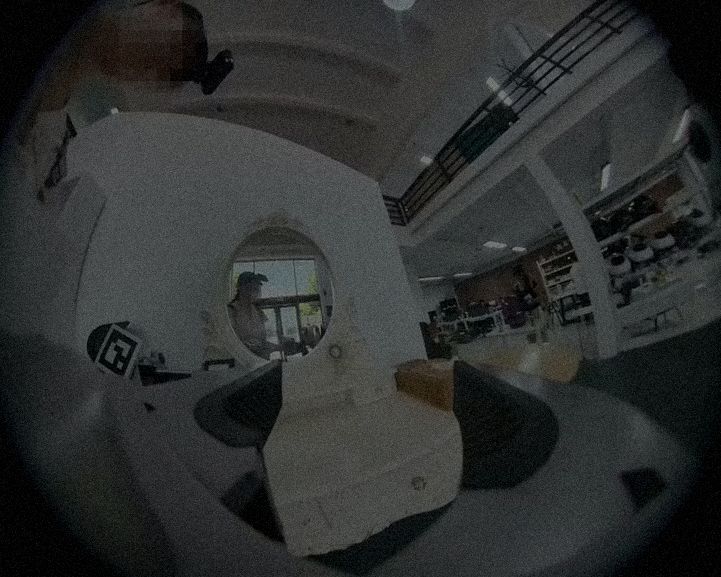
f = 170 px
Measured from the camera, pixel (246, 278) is 0.63 m away.
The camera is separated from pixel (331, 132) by 3.59 m.
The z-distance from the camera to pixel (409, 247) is 3.50 m.
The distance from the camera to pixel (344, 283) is 0.77 m.
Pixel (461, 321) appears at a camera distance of 5.38 m.
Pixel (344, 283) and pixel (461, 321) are 5.97 m apart.
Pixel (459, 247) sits 4.21 m from the camera.
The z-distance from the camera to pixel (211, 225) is 0.59 m.
